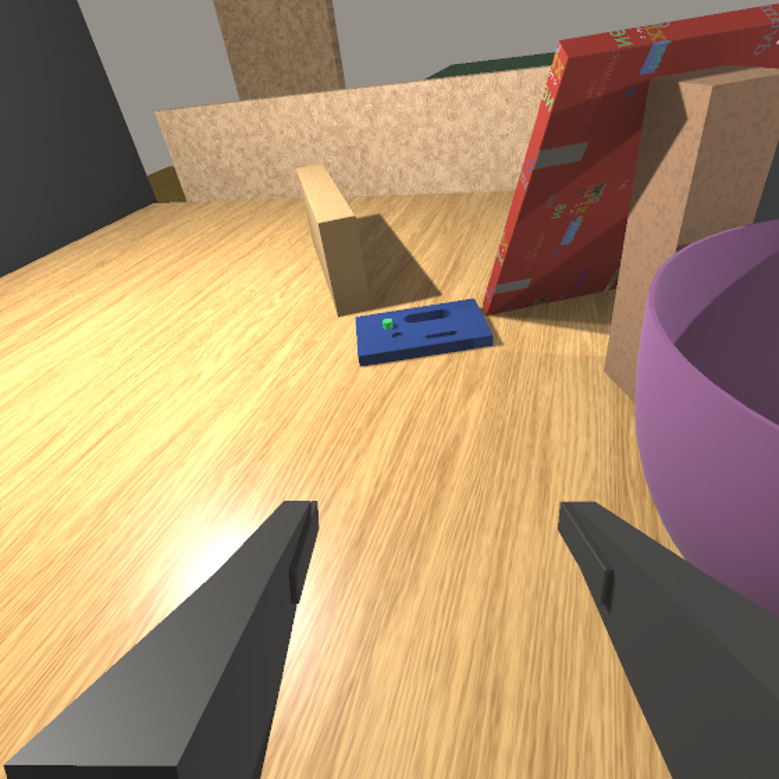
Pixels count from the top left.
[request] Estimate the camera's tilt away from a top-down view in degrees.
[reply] 53
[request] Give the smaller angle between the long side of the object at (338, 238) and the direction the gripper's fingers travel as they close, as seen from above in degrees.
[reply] 76
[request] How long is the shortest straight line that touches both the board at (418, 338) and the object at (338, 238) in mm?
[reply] 26
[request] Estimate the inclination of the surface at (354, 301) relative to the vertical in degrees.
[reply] 0
